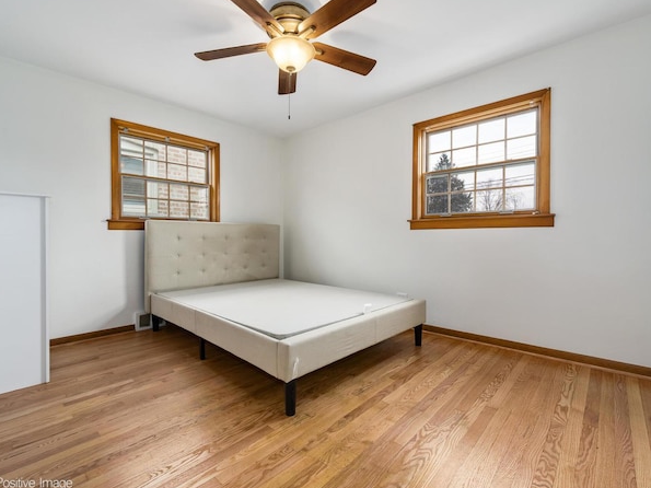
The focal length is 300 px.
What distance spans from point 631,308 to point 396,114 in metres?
2.67

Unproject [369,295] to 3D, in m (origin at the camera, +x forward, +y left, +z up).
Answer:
(3.04, -0.43, -0.51)

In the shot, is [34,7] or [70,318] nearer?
[34,7]

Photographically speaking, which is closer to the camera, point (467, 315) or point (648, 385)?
point (648, 385)

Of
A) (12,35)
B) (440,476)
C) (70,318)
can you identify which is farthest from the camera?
(70,318)

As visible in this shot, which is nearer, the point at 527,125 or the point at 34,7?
the point at 34,7

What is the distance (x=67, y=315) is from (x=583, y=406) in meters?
4.12

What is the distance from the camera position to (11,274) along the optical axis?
6.20 feet

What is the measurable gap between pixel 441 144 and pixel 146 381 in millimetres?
3384

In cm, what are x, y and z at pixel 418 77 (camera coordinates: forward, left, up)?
(294, -89, 161)

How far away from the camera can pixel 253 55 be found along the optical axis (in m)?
2.52

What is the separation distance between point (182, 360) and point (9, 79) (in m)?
2.82

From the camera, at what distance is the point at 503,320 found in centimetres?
280

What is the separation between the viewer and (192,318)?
2.49 meters

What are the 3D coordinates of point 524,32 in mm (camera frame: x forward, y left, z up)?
(2301, -1487, 1586)

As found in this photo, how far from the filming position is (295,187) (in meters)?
4.59

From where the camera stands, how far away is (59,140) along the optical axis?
9.16ft

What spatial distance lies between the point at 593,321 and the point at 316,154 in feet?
11.3

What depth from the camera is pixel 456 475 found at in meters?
1.33

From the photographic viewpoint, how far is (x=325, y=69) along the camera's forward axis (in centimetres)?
275

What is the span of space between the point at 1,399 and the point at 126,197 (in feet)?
6.72

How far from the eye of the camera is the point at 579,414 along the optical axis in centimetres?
177

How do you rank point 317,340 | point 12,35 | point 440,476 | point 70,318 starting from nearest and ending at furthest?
point 440,476, point 317,340, point 12,35, point 70,318
